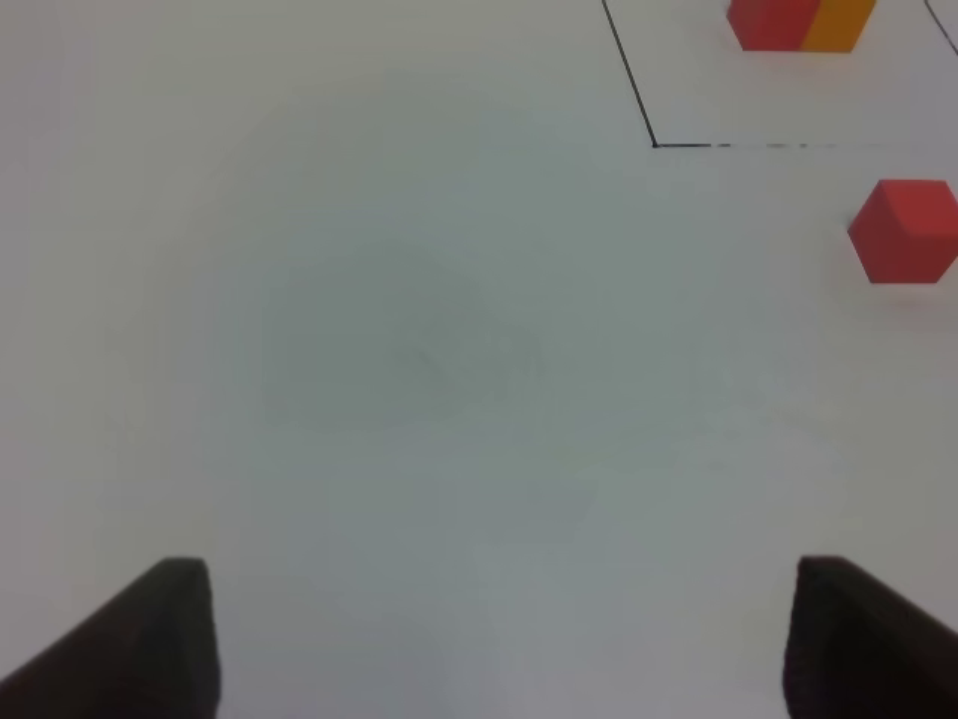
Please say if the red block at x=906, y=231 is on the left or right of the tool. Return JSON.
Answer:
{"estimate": "right"}
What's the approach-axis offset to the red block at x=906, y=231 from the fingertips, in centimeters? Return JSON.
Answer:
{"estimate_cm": 34.8}
